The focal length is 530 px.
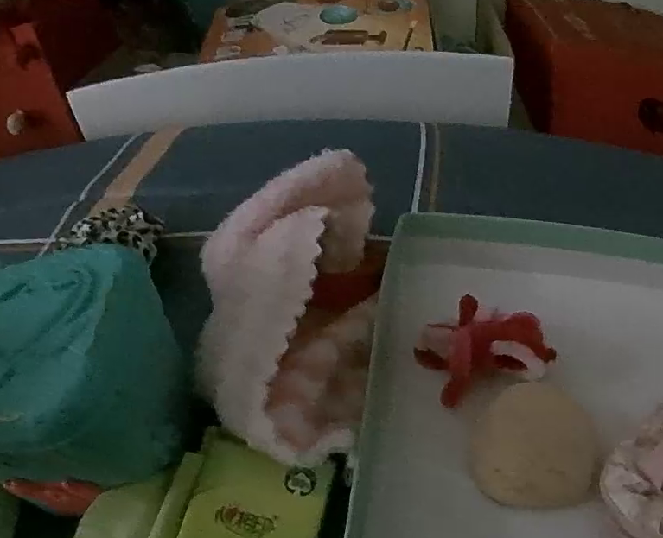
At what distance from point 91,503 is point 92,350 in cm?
6.6

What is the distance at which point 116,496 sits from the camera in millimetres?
164

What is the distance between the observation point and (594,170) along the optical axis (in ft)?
1.12

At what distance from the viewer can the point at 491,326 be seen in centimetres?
20.4

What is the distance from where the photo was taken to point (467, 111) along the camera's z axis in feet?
1.42

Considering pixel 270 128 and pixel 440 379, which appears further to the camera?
pixel 270 128

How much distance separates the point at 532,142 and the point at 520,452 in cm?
27.0

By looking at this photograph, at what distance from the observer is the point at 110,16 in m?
0.54

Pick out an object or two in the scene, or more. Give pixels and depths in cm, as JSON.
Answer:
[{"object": "pink fluffy cloth", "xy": [274, 307], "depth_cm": 19.3}, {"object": "red bow", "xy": [482, 343], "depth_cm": 20.2}, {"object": "leopard scrunchie", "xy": [115, 226], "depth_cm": 26.7}, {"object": "teal cloth", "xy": [59, 359], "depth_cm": 14.2}, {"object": "beige puff", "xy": [533, 446], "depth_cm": 17.4}]

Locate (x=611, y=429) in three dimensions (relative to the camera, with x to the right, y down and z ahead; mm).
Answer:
(118, 61, 193)

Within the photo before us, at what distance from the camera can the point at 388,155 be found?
361 mm

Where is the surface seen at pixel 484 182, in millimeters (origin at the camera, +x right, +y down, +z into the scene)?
(97, -58, 331)

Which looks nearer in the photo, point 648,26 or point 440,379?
point 440,379

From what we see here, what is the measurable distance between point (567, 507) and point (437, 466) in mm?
53

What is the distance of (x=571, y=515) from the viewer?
0.17m

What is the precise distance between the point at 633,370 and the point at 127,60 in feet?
1.79

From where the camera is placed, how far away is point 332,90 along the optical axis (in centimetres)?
43.7

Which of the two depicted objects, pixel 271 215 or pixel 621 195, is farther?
pixel 621 195
